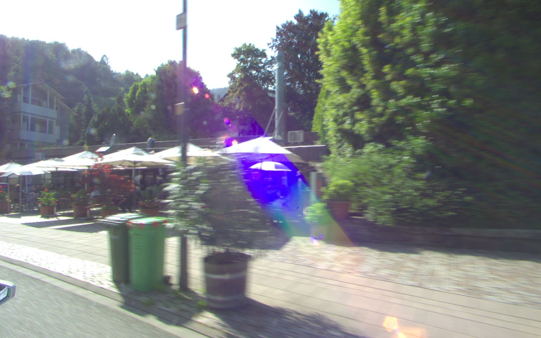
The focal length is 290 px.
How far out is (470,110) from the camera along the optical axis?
6.52m

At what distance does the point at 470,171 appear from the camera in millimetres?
6600

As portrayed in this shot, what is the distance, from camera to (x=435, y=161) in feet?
22.3

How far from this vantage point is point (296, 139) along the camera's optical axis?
1732 cm

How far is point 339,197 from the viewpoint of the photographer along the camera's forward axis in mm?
6845

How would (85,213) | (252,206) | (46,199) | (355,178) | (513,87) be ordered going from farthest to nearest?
(46,199), (85,213), (355,178), (513,87), (252,206)

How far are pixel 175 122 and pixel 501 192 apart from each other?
3655 centimetres

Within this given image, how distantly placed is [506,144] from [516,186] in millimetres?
941

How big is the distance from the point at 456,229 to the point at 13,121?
143 ft

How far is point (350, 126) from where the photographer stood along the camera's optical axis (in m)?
10.2

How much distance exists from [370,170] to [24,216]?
12849 millimetres

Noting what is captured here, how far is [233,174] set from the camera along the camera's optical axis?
3.46m

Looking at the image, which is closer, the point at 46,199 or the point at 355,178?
the point at 355,178

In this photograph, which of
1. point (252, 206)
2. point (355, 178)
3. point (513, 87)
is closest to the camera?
point (252, 206)

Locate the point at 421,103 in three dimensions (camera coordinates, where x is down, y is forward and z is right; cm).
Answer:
(-151, 695, 364)

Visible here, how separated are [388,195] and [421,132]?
1.82 meters

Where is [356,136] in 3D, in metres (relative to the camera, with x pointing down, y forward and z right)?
(-1.14, 10.43, 3.12)

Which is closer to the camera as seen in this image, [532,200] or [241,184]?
[241,184]

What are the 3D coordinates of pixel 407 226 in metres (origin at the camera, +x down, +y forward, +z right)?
(1.22, 6.30, 3.01)

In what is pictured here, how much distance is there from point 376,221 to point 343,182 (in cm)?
122

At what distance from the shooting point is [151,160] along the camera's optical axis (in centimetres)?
966

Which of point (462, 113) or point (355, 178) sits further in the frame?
point (355, 178)

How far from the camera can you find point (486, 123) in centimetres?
617
